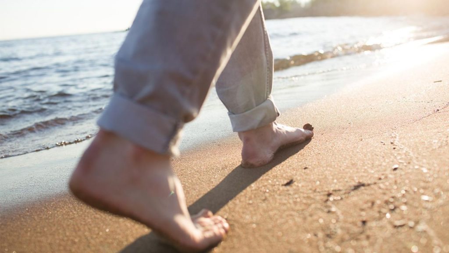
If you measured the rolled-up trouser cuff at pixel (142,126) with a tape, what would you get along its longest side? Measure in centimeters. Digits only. 17.0
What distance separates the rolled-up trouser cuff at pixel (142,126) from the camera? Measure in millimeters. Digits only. 1099
